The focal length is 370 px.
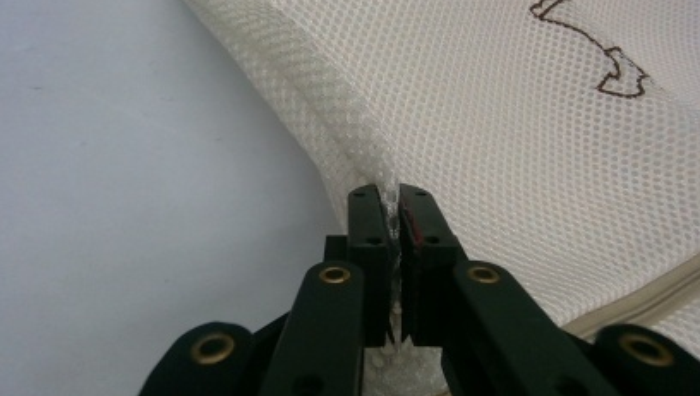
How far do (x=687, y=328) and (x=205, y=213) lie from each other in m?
0.185

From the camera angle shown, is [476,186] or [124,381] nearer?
[124,381]

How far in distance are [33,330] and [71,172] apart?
0.058 meters

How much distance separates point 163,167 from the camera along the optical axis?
14.7 cm

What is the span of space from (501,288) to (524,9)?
0.198 meters

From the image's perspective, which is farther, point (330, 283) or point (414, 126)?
point (414, 126)

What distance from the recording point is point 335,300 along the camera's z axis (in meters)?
0.065

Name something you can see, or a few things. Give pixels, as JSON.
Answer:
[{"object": "mesh bag", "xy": [501, 119]}]

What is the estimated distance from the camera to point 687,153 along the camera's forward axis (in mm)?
174

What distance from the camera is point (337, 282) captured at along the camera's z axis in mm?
70

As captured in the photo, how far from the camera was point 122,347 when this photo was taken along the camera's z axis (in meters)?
0.115

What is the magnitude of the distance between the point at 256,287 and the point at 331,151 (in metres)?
0.054

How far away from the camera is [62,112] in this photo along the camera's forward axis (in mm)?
153

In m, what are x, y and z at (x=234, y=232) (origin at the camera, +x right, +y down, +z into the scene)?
(-0.043, 0.013, 0.138)

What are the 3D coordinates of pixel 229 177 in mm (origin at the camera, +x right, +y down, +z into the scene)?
(-48, -8, 149)

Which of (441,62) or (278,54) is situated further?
(441,62)

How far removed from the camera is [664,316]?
141 mm

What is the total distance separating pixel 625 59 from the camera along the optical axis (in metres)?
0.197
